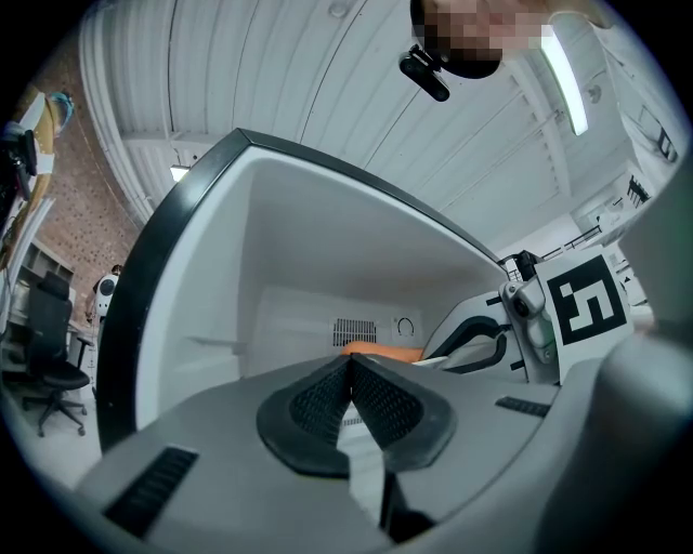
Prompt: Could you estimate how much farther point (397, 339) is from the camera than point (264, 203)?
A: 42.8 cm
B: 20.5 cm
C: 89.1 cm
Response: B

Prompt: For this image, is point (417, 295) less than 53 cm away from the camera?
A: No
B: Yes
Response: B

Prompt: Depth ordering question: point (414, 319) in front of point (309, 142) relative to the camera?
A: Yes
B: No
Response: A

